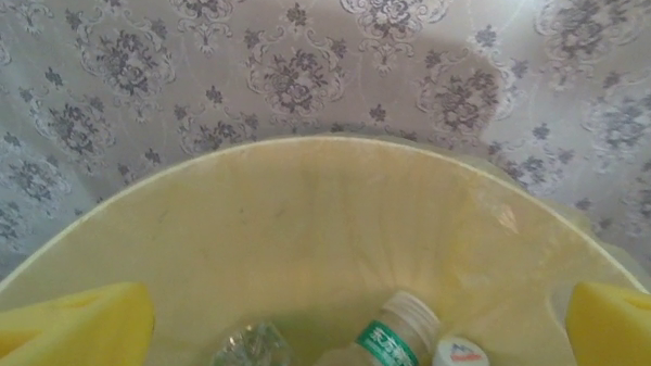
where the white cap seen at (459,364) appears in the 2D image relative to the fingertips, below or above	below
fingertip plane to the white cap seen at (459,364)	11 cm
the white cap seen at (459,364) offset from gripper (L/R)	6 cm to the right
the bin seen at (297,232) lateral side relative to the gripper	left
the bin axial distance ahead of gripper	15 cm
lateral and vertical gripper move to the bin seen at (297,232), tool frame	4 cm to the left, 9 cm down
